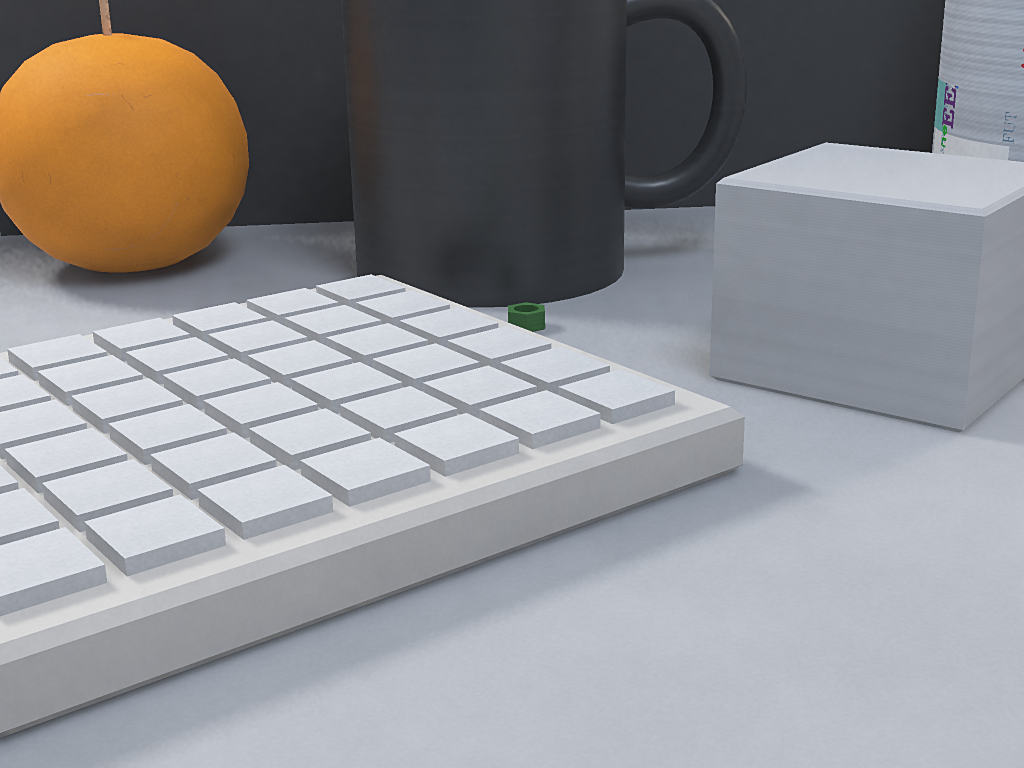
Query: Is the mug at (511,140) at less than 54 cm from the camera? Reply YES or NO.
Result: YES
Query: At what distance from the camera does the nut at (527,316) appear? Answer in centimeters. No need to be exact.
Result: 35
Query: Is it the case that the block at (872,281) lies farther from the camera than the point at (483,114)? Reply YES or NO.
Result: NO
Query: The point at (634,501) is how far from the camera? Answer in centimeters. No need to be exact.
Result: 25
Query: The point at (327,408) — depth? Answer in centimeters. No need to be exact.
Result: 26
